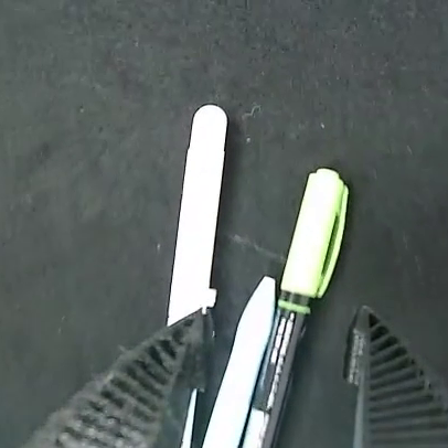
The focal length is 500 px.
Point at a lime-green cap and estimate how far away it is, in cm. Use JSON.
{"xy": [312, 232], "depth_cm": 16.4}
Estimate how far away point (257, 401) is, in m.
0.168
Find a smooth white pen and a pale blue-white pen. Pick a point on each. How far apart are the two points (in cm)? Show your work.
Smooth white pen: pixel (196, 210), depth ~ 17.4 cm
Pale blue-white pen: pixel (236, 408), depth ~ 16.8 cm
Gap in the image plane ~ 6.9 cm
Depth gap = 17.4 - 16.8 = 0.6 cm
Distance = sqrt(gap in the image plane**2 + depth gap**2) = sqrt(6.9**2 + 0.6**2) = 6.9 cm
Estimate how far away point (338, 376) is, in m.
0.170
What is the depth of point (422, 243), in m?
0.169
